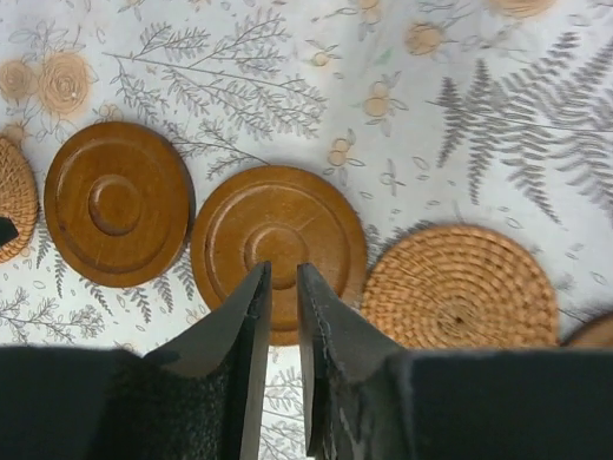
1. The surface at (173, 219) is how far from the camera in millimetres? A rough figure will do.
Around 287 mm.
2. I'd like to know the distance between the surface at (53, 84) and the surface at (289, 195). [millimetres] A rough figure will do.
Around 186 mm.
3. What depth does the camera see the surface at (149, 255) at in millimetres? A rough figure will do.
Around 294 mm.
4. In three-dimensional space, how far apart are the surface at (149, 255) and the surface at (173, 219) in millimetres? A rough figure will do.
Around 30 mm.
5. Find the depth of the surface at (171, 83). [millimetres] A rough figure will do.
Around 287 mm.
